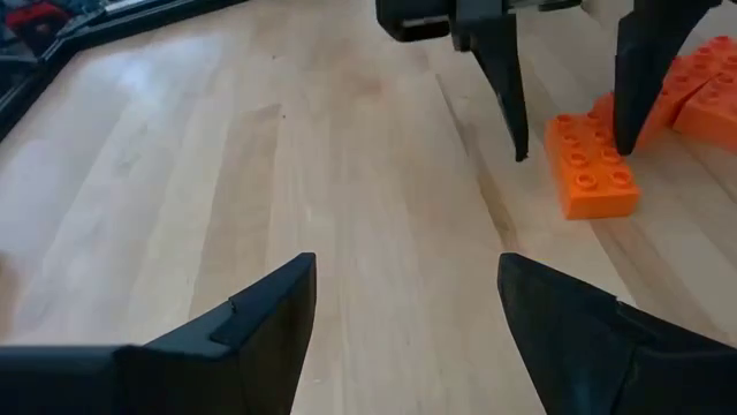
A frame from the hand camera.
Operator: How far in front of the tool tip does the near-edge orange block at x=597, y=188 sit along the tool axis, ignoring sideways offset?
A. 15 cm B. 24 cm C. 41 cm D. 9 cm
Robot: D
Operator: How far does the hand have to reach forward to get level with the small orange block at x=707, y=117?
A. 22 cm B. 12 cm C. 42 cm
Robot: B
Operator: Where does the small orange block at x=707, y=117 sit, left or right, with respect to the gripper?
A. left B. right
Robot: B
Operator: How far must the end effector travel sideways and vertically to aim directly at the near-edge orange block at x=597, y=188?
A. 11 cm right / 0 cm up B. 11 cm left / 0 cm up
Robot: A
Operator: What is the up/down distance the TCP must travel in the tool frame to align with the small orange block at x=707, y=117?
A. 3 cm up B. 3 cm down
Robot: A
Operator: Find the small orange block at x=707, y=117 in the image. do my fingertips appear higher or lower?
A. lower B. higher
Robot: A
